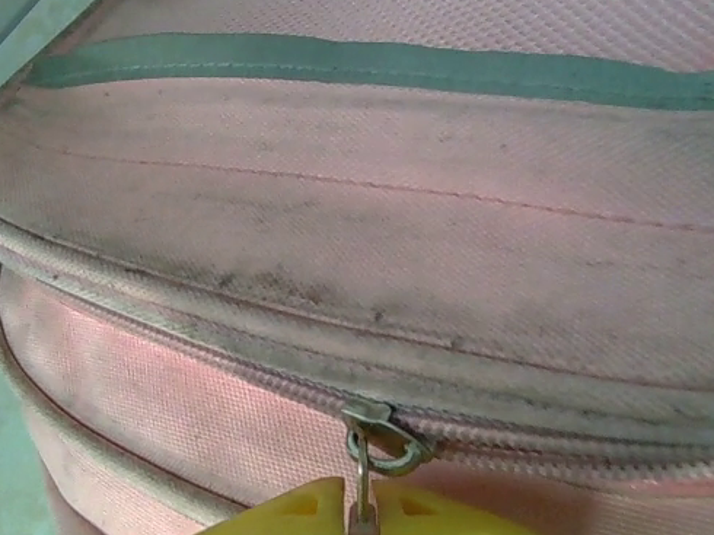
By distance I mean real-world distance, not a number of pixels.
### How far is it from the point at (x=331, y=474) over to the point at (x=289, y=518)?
1.8 centimeters

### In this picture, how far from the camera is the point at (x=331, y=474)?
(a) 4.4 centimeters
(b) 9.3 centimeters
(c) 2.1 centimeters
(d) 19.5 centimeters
(b) 9.3 centimeters

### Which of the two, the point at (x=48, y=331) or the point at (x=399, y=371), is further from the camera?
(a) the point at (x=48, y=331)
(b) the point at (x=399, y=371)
(a) the point at (x=48, y=331)

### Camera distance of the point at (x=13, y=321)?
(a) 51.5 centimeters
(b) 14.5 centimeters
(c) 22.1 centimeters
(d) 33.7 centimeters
(b) 14.5 centimeters

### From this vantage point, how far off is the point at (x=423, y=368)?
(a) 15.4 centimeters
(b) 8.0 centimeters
(b) 8.0 centimeters

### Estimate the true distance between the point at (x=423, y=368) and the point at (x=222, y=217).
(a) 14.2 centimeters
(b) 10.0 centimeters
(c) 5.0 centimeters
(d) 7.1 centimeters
(c) 5.0 centimeters

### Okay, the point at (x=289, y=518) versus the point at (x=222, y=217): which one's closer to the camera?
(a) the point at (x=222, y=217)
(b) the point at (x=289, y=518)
(b) the point at (x=289, y=518)

